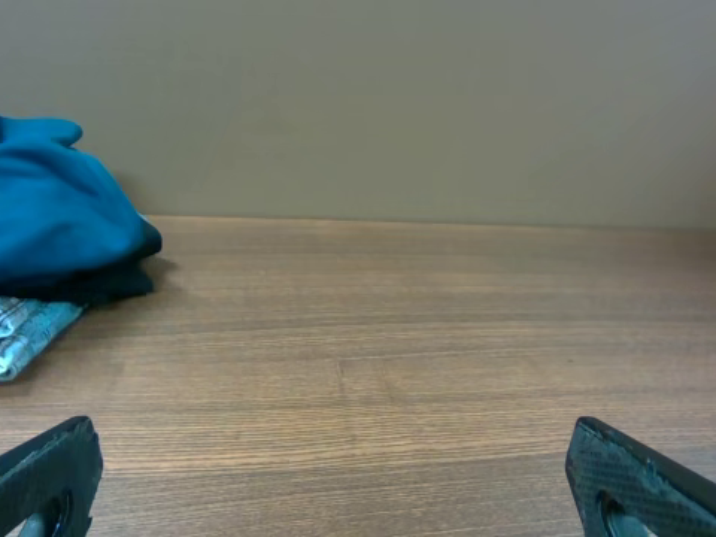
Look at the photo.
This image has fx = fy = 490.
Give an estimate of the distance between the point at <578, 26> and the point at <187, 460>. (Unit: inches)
23 inches

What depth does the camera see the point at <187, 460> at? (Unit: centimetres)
29 centimetres

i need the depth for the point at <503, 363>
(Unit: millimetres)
406 millimetres

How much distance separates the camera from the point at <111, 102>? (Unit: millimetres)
509 millimetres

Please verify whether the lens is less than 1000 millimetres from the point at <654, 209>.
yes

